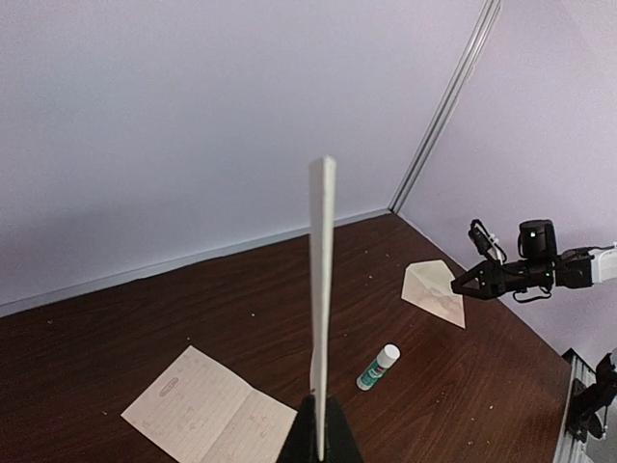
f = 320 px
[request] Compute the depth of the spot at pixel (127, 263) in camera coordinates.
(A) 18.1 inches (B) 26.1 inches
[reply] A
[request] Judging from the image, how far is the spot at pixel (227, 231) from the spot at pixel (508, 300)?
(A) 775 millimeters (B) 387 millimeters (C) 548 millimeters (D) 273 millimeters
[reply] A
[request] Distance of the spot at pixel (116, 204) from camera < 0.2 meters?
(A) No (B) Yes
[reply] A
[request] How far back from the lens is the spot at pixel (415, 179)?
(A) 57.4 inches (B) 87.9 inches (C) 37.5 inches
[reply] C
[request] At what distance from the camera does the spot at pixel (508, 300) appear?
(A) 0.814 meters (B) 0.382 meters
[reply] A
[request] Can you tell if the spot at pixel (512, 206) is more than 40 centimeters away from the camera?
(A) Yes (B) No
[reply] A
